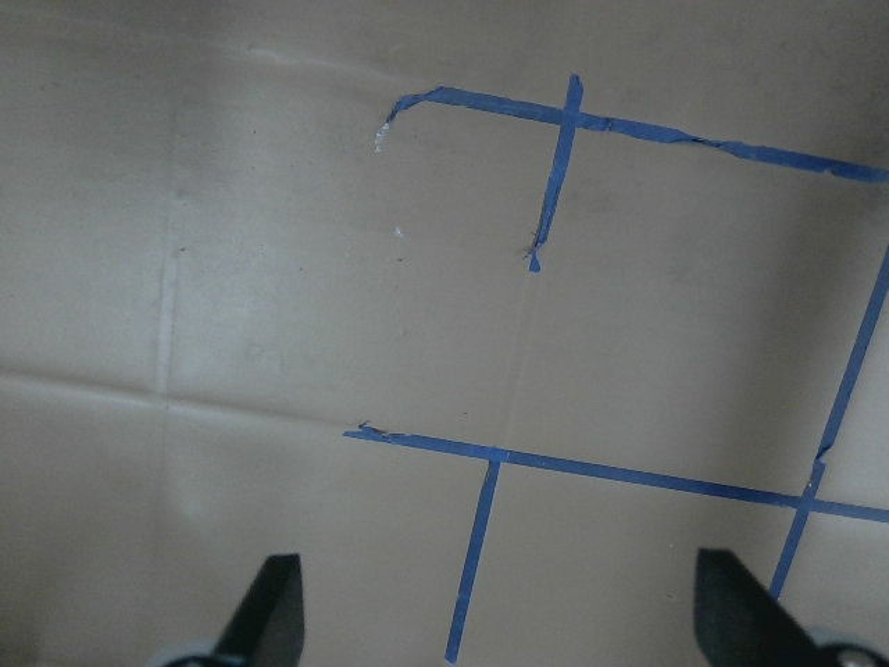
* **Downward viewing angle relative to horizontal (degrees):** 75
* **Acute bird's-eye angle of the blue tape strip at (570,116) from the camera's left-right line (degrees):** 79
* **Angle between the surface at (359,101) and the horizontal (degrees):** 0
